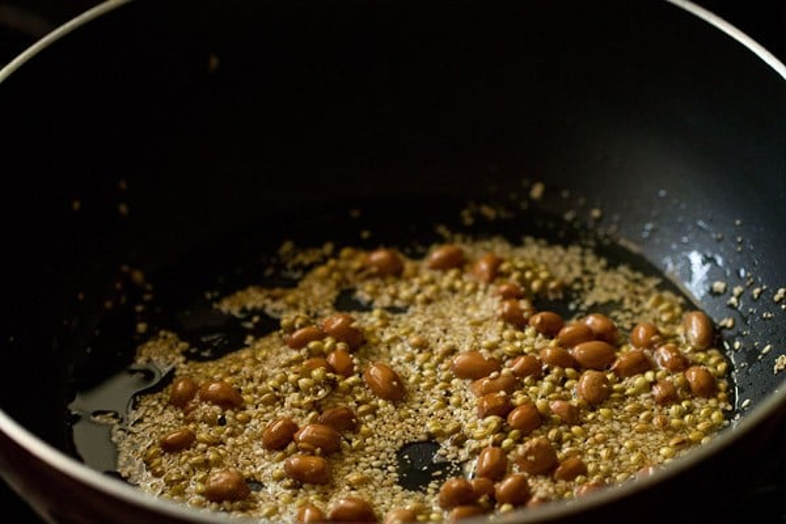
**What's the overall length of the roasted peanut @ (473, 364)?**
0.013 m

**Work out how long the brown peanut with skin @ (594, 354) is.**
0.012 m

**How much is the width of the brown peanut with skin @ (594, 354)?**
0.007 m

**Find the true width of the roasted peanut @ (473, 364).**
0.007 m

